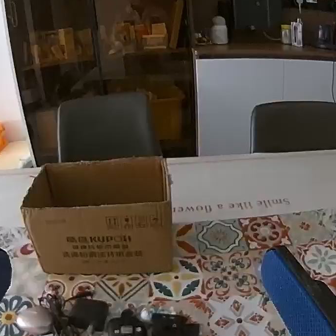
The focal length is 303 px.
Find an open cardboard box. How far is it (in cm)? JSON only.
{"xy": [100, 217], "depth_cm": 43.1}
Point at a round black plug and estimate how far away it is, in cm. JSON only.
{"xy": [126, 330], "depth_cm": 36.7}
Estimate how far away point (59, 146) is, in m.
1.17
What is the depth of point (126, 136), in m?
1.16
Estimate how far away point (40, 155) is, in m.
1.56
